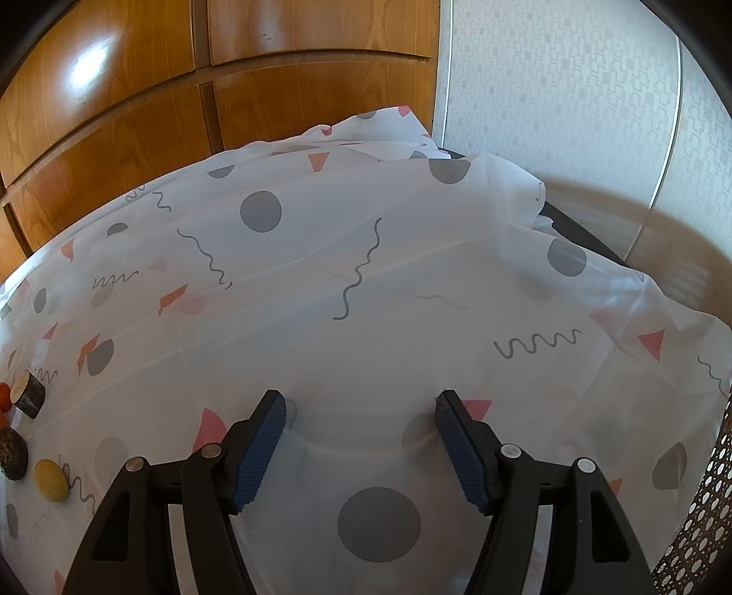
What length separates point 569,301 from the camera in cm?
15.9

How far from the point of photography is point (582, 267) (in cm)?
14.8

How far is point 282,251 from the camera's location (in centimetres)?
18.5

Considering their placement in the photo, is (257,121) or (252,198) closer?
(252,198)

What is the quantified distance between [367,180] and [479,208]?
82 millimetres

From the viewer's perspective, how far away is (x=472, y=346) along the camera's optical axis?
13.9 cm

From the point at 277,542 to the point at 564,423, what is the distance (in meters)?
0.14

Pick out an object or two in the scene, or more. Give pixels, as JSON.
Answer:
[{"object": "dark round fruit", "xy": [12, 453]}]

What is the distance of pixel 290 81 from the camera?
28.4 cm

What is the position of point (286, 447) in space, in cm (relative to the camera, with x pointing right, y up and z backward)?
(-3.0, -5.3, -10.5)

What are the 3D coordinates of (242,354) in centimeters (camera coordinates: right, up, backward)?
(-6.0, -1.9, -13.5)

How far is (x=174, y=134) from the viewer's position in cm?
25.9

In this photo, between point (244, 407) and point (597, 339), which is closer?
point (244, 407)

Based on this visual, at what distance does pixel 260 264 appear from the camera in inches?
7.13

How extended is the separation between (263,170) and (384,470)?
27.4 cm

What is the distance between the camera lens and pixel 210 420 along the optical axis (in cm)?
11.1

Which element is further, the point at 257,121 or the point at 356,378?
the point at 257,121

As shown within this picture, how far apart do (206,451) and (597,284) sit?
23.8cm
